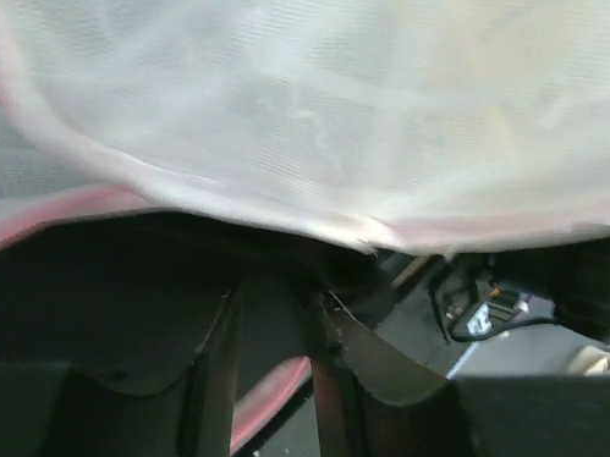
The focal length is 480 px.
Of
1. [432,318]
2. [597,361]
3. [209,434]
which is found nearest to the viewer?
[209,434]

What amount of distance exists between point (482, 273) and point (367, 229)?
36.8cm

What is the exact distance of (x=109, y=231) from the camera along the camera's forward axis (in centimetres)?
18.1

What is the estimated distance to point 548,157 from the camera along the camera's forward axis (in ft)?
0.334

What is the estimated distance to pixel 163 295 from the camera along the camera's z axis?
0.195 metres

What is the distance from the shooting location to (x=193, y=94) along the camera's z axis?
3.70 inches

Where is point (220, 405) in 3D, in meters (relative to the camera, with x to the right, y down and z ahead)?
(-0.018, 0.038, 0.100)

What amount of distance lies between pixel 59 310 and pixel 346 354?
146 mm

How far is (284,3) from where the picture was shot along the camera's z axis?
0.281 ft

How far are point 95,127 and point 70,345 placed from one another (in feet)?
0.428

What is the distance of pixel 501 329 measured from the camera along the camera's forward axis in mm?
511

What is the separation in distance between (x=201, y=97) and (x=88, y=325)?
0.136 m

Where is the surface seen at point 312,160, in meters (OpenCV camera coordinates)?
(0.002, -0.015, 0.106)

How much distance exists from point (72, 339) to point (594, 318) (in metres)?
0.364

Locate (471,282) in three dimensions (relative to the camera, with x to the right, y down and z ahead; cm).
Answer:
(15.3, 5.0, 44.8)

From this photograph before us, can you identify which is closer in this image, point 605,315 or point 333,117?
point 333,117

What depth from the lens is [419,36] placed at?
0.089 meters

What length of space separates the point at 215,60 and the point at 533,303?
526mm

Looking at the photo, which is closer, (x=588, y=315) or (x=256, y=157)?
(x=256, y=157)

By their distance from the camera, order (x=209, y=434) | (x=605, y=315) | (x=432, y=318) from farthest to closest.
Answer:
(x=432, y=318)
(x=605, y=315)
(x=209, y=434)

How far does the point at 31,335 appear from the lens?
18.6 cm

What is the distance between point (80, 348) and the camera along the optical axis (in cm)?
19.2

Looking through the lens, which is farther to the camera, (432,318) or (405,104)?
(432,318)
